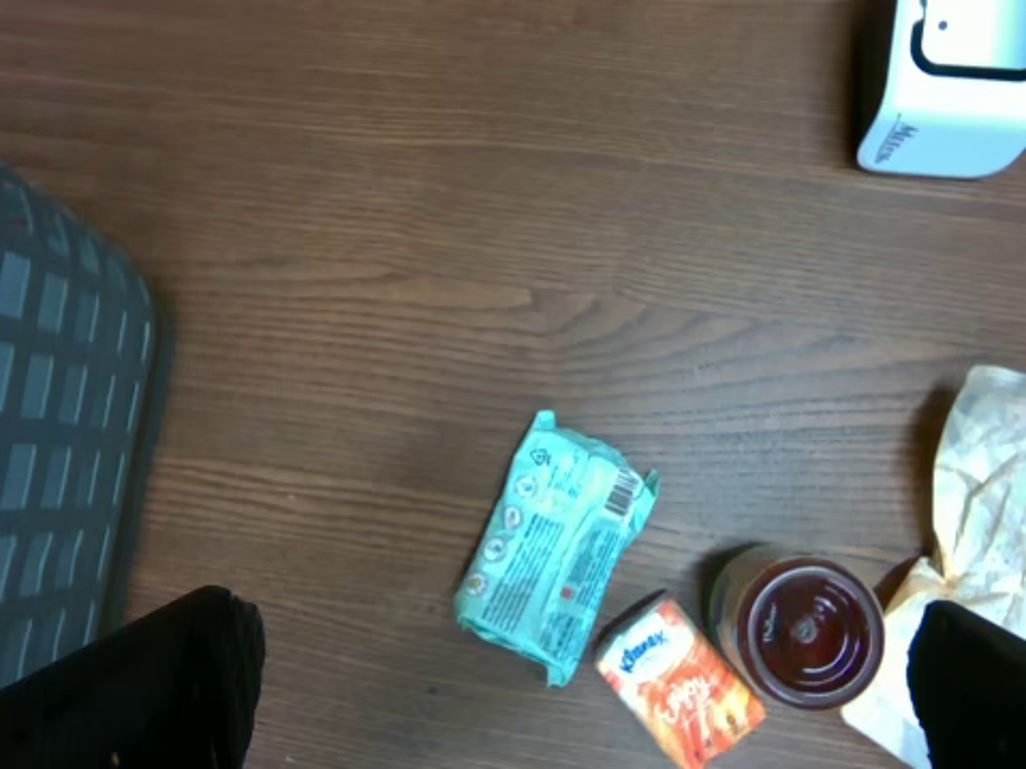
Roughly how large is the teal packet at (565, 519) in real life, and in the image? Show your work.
Real size ≈ 11.4 cm
Edge pixels: (506, 646), (602, 443)
Size in pixels = √((602 − 506)² + (646 − 443)²) = 225 px
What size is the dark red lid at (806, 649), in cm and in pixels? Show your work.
Real size ≈ 6.1 cm
Edge pixels: (790, 704), (833, 565)
Size in pixels = √((833 − 790)² + (704 − 565)²) = 145 px
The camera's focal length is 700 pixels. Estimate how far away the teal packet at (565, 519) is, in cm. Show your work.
Distance from the camera = focal length × real size ÷ size in pixels = 700 × 11.4 ÷ 225 = 35.5 cm
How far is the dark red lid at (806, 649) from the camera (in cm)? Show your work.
Distance from the camera = focal length × real size ÷ size in pixels = 700 × 6.1 ÷ 145 = 29.4 cm
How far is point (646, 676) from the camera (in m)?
0.347
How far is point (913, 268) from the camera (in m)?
0.407
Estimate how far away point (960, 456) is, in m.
0.361
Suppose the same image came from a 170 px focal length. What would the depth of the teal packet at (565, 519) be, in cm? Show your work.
Distance from the camera = focal length × real size ÷ size in pixels = 170 × 11.4 ÷ 225 = 8.6 cm
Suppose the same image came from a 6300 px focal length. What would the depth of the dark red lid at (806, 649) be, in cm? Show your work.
Distance from the camera = focal length × real size ÷ size in pixels = 6300 × 6.1 ÷ 145 = 265.0 cm
